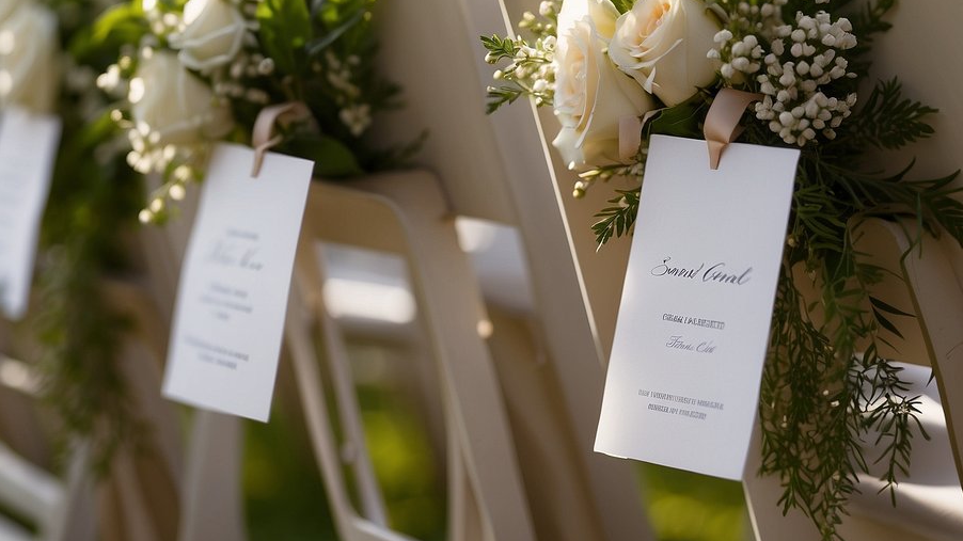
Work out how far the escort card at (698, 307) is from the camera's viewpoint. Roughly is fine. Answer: 46 inches
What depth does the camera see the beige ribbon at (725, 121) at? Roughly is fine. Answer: 46 inches
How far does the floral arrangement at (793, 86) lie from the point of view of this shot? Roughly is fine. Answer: 46 inches
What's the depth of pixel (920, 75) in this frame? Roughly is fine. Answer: 45 inches
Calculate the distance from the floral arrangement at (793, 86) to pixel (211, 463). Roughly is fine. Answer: 27 inches
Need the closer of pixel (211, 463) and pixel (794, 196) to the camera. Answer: pixel (794, 196)
